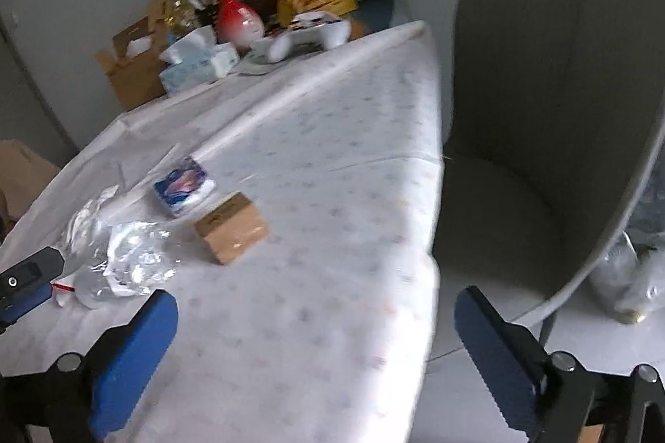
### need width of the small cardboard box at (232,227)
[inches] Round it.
About 2 in.

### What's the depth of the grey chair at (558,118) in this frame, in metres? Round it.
About 0.45 m.

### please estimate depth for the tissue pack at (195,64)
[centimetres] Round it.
About 59 cm.

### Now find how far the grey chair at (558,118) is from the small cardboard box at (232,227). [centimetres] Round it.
About 52 cm.

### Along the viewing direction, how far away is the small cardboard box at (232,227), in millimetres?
About 248 mm.

